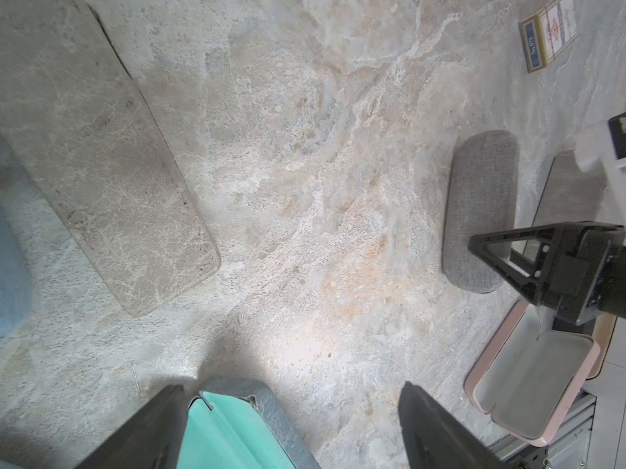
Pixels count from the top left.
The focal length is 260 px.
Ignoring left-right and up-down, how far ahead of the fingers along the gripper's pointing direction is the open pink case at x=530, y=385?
17.5 centimeters
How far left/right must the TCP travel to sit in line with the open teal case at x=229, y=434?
Left 5.5 centimeters
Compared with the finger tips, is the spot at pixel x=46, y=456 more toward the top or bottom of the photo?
Bottom
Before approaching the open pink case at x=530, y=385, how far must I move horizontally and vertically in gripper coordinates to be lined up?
Right 32.2 centimeters, down 23.6 centimeters
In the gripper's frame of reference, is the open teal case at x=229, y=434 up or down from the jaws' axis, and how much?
Down 14.4 centimeters
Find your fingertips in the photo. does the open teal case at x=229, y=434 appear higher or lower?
Lower
